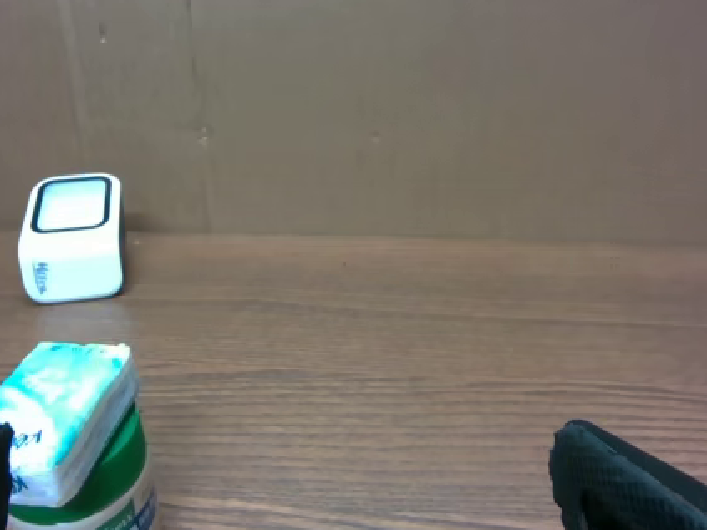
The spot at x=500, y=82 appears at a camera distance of 555 mm.
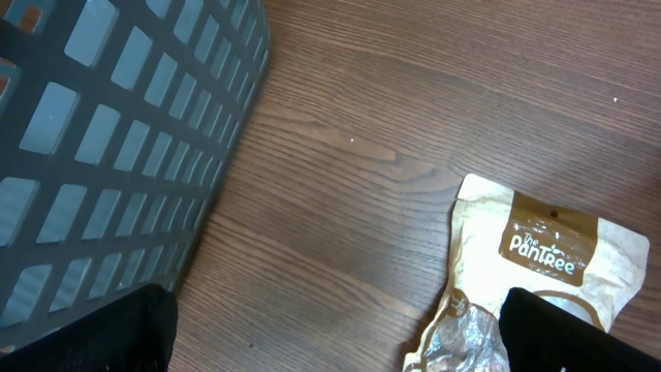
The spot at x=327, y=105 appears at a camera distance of 330 mm.
